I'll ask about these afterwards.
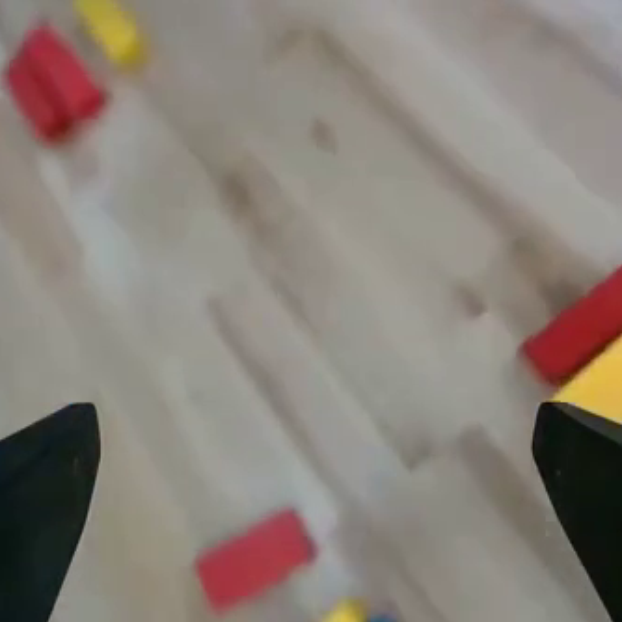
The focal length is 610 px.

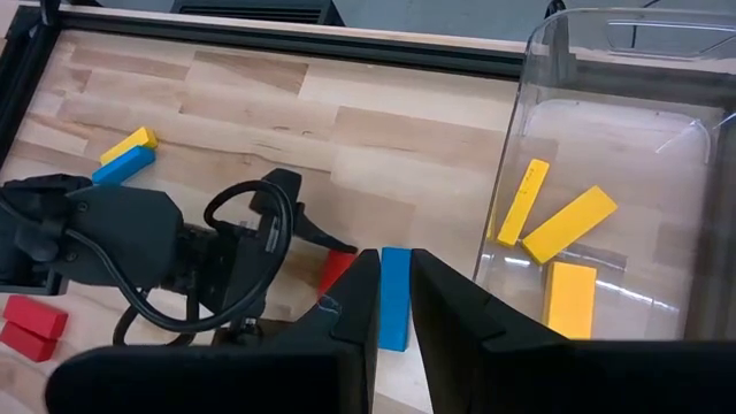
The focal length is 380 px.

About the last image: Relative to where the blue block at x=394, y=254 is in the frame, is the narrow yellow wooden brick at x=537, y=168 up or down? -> up
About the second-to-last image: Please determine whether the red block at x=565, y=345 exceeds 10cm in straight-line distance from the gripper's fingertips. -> Yes
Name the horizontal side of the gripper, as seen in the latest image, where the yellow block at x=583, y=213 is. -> right
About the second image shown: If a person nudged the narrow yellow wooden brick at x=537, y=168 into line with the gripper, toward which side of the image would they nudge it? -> left
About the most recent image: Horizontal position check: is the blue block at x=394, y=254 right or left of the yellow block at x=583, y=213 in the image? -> left
